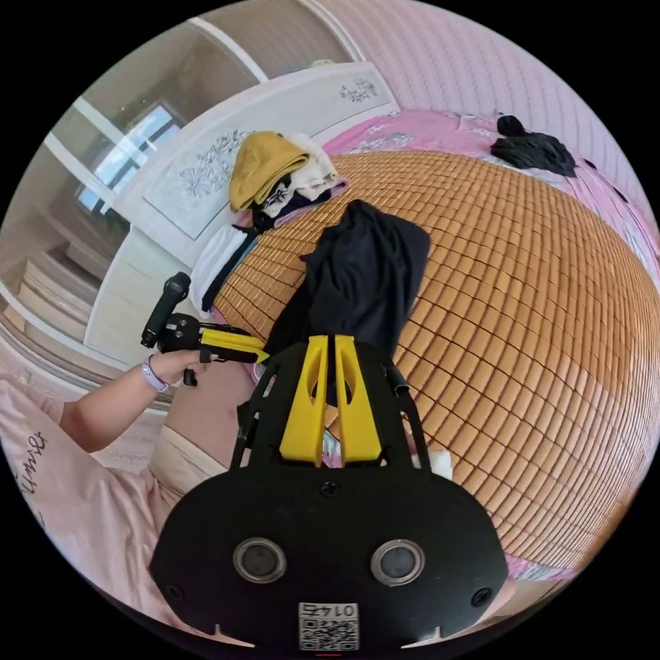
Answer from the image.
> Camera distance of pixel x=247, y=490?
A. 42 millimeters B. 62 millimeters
A
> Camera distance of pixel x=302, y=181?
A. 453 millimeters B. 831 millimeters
A
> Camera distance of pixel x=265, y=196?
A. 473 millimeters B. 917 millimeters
A
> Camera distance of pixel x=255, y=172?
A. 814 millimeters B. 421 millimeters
B
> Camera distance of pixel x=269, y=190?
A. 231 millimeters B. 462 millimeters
B
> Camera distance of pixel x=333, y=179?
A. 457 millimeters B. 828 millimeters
A
